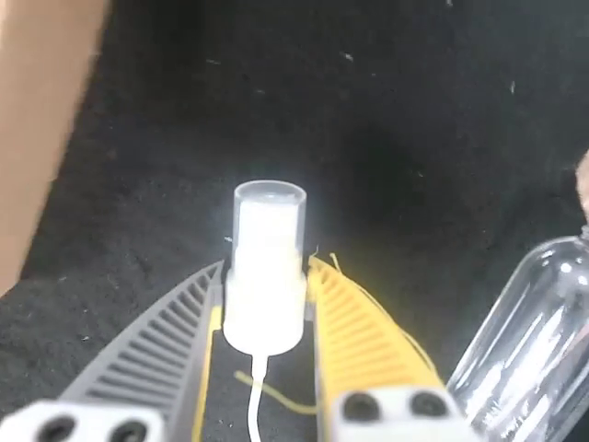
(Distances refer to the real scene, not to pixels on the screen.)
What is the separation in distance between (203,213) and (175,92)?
0.151ft

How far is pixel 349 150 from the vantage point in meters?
0.155

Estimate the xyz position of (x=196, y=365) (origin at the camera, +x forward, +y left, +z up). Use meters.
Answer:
(0.093, 0.019, -0.033)

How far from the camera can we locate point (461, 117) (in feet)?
0.492

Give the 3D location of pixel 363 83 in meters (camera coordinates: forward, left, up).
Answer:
(0.147, -0.028, 0.047)

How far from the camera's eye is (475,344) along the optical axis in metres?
0.178

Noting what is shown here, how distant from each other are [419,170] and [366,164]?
20 millimetres

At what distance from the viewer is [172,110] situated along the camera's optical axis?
15.3 centimetres

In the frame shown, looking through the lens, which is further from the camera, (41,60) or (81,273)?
(81,273)

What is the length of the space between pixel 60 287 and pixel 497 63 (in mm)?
190

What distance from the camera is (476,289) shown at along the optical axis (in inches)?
6.77

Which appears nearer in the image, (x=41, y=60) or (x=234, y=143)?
(x=41, y=60)

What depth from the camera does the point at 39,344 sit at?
0.187m

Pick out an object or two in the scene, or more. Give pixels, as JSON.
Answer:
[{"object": "clear bottle", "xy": [525, 349]}]

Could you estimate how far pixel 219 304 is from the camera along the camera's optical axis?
0.385 feet

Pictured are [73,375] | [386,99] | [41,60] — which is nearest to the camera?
[41,60]

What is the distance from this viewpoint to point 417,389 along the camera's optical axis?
0.079 meters

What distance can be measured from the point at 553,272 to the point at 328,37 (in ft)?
0.397
